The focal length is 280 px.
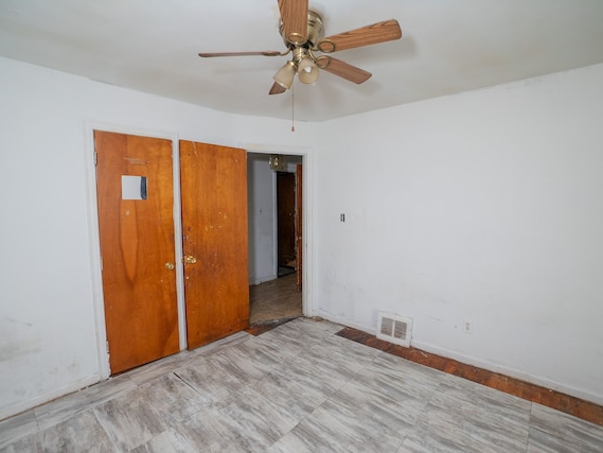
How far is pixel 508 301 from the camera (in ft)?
7.78

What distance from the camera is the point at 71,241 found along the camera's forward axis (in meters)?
2.28

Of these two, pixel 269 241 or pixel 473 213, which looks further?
pixel 269 241

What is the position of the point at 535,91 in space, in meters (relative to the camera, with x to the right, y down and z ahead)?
(1.83, -1.05, 2.16)

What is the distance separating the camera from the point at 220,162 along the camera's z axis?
3020 mm

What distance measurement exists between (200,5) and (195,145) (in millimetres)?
1531

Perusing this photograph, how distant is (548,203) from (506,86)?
100 cm

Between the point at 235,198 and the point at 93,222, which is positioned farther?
the point at 235,198

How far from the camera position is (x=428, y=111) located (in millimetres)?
2695

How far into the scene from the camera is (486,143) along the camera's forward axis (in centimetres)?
240

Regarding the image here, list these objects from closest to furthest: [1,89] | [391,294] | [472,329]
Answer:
[1,89], [472,329], [391,294]

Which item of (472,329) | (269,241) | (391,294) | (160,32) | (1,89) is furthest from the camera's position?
(269,241)

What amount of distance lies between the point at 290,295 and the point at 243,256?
1478 mm

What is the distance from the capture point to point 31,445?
1830mm

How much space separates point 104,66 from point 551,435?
394 centimetres

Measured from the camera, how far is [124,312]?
2.53m

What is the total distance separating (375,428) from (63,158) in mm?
2979

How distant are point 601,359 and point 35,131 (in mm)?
4421

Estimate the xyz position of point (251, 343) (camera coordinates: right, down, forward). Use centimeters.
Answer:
(-52, 123, 303)

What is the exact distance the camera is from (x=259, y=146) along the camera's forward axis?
3.34 meters

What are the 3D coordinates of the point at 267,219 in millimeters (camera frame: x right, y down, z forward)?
(-618, -136, 5297)

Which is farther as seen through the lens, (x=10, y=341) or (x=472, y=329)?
(x=472, y=329)

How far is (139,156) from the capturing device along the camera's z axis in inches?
99.5
